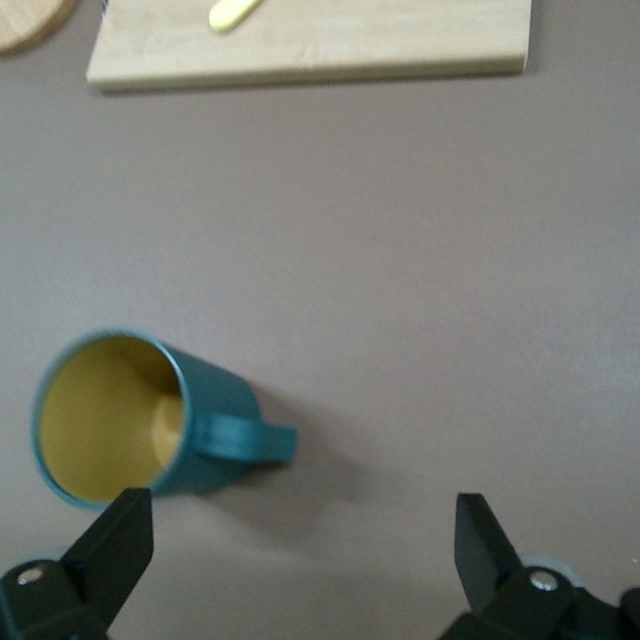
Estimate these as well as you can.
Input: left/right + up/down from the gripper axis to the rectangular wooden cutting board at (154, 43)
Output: 13.1 centimeters to the left, 25.8 centimeters up.
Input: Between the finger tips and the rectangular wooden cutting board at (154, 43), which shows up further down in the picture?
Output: The finger tips.
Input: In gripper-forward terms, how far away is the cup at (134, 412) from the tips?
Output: Around 13.6 centimeters.
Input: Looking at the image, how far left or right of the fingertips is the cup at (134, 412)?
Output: 10.8 centimeters to the left.
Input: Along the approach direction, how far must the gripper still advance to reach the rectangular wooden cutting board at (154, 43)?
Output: Around 25.3 centimeters.
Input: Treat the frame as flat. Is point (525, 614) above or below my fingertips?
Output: Below.
